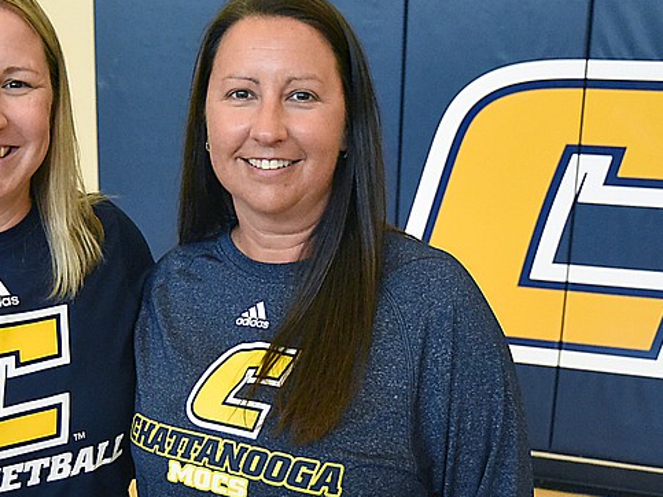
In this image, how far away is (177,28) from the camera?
3.77 m

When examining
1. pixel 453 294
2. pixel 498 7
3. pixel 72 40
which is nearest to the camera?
pixel 453 294

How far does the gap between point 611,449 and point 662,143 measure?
125 centimetres

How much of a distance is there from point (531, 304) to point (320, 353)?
2516 mm

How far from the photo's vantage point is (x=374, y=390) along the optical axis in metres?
1.18

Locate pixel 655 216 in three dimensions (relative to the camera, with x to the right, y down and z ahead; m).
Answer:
(1.24, -0.12, 3.42)

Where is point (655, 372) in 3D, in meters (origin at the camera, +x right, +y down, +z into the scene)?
(1.28, 0.49, 3.52)

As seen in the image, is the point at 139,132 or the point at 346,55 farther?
the point at 139,132

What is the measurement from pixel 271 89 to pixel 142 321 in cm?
43

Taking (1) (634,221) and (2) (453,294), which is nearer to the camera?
(2) (453,294)

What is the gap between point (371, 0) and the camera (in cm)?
352

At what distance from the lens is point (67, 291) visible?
4.40 feet

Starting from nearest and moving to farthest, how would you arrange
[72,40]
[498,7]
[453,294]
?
1. [453,294]
2. [498,7]
3. [72,40]

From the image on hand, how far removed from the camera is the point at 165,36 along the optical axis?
12.4ft

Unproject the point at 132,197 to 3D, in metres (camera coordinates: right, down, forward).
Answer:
(-0.93, -0.24, 3.99)

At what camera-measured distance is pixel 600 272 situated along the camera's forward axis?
349cm

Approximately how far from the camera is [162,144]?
388 centimetres

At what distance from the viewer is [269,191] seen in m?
1.24

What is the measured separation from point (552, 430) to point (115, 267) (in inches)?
105

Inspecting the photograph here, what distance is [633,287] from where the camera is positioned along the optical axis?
348 cm

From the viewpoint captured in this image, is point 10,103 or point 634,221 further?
point 634,221

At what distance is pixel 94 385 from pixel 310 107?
540 mm

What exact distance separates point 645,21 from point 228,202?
2442mm
